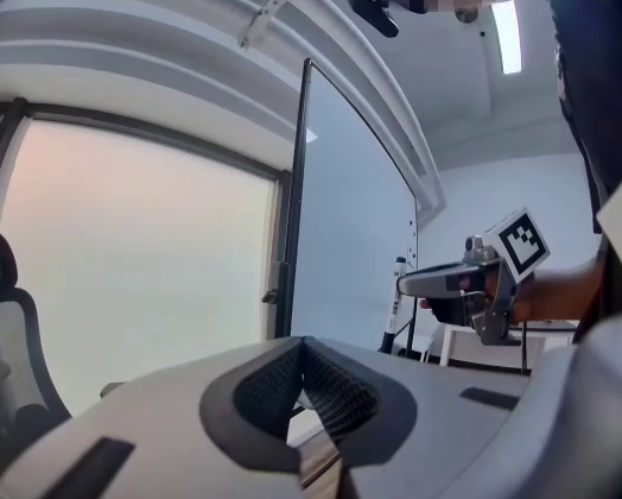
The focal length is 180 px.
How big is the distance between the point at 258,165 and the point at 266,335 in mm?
1063

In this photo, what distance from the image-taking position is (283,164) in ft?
3.388

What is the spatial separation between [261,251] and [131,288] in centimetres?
72.1

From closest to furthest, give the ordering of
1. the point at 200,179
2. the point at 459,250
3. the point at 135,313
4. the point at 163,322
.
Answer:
the point at 135,313, the point at 163,322, the point at 200,179, the point at 459,250

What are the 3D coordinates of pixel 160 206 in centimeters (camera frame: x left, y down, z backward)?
(70.8, -21.0, -67.6)

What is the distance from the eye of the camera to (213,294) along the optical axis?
84.0 centimetres

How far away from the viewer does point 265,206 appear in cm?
109.2

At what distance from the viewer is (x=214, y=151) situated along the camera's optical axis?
81.0 cm

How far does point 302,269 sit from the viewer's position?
1.065ft

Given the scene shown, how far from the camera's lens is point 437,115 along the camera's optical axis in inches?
63.40

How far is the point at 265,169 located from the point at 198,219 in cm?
50.5

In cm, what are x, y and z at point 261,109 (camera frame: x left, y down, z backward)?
(22.5, -67.3, -71.3)

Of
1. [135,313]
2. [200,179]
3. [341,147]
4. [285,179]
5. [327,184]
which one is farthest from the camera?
[285,179]

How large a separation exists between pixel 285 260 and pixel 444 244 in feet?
7.380

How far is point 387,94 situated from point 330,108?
1.820 ft

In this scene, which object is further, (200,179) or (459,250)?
(459,250)

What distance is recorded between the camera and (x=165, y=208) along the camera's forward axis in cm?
69.2

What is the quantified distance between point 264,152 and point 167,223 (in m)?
0.633

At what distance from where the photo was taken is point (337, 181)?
1.387 ft

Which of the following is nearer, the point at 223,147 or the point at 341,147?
the point at 341,147

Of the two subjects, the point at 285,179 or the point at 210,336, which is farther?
the point at 285,179

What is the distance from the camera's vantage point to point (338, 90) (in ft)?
1.527

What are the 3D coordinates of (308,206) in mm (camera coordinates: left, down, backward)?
(5, -84, -340)
